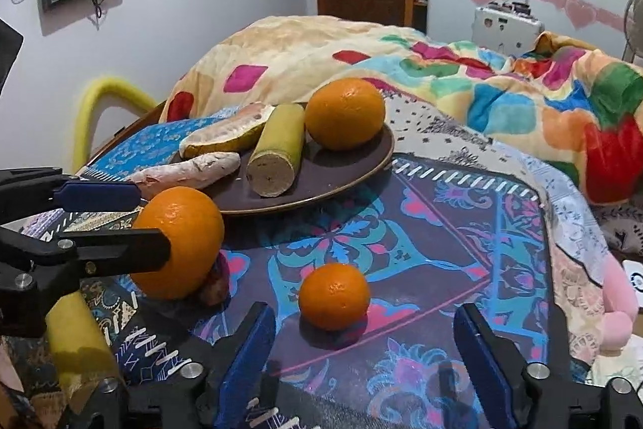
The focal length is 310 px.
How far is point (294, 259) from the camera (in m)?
0.176
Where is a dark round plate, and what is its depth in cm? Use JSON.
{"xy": [328, 172], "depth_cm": 23.0}
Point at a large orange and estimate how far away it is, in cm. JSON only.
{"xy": [334, 297], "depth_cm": 13.0}
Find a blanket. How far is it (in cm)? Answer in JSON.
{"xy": [604, 120], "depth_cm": 42.3}
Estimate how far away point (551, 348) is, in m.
0.129
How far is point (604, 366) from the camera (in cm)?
26.7
